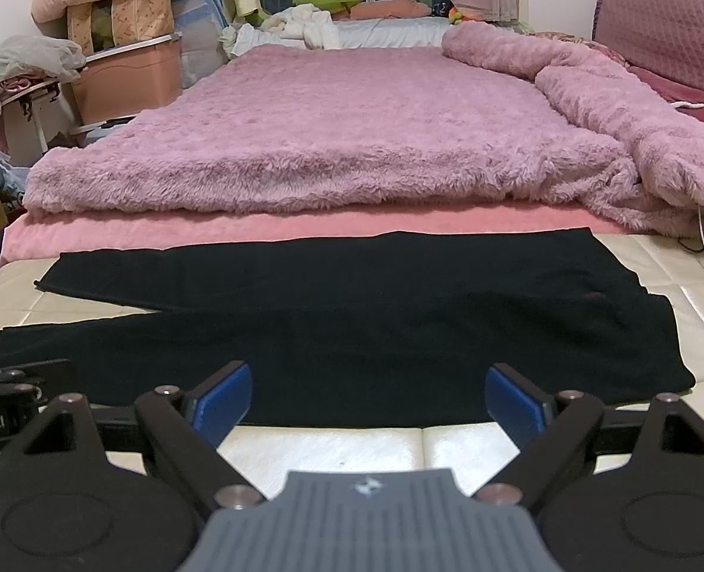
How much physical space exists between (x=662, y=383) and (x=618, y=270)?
0.20 metres

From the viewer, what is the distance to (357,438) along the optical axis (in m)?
0.39

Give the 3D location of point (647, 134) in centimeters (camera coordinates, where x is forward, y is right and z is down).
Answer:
(57.6, 48.2, -24.3)

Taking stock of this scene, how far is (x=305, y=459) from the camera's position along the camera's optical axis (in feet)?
1.23

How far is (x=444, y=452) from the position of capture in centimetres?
36.6

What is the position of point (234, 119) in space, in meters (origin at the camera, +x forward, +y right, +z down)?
(1.023, -0.297, -0.409)

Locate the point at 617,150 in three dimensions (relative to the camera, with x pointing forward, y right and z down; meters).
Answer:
(0.630, 0.449, -0.225)

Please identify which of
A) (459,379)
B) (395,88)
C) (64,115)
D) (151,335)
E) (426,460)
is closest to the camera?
(426,460)

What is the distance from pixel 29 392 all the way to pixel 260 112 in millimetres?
1053

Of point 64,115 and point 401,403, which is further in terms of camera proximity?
point 64,115

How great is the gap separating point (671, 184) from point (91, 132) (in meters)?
2.12

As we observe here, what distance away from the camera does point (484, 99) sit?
1.13 meters

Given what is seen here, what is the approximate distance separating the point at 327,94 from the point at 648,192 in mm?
924

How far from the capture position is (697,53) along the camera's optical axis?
116.1 centimetres

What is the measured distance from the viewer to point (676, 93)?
1187 mm

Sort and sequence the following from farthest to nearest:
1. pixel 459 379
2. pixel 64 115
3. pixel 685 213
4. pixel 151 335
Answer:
1. pixel 64 115
2. pixel 685 213
3. pixel 151 335
4. pixel 459 379

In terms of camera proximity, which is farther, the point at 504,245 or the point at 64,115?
the point at 64,115

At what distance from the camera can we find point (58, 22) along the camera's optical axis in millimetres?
1558

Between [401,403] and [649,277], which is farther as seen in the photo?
[649,277]

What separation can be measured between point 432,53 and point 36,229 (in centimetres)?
184.9

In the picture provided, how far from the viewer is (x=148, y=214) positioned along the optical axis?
2.395 ft

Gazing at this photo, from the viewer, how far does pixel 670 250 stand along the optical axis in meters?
0.57

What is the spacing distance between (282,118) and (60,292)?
2.126ft
